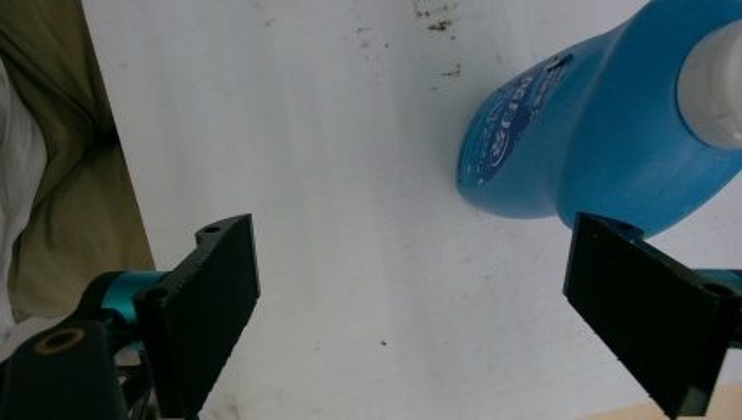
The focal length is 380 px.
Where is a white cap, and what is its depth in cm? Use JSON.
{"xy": [709, 83], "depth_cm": 9.1}
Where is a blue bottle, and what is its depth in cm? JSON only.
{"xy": [604, 137], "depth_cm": 11.7}
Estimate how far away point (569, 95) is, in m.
0.139
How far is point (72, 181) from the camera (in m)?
0.380
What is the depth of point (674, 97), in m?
0.102
